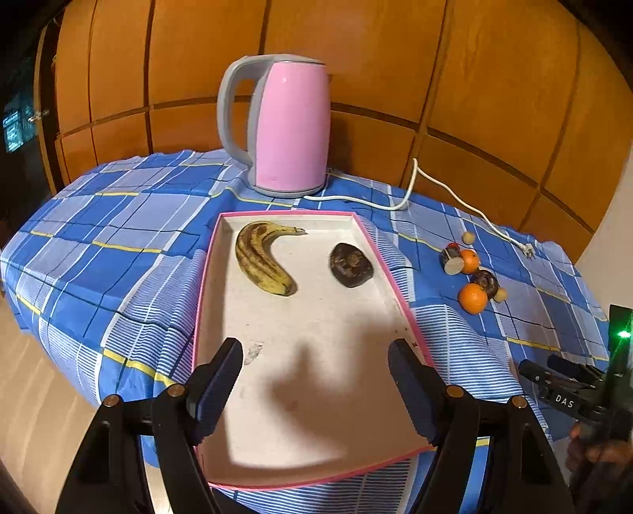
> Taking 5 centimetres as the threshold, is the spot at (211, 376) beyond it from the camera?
yes
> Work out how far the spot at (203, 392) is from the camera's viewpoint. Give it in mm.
Its depth is about 70 millimetres.
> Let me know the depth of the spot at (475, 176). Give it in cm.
About 45.4 centimetres.
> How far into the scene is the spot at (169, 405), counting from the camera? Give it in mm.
Depth: 61 millimetres.
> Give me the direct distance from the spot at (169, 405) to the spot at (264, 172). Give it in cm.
About 36.8 centimetres, straight-line.
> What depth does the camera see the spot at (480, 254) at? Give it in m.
Its depth is about 0.376 metres.
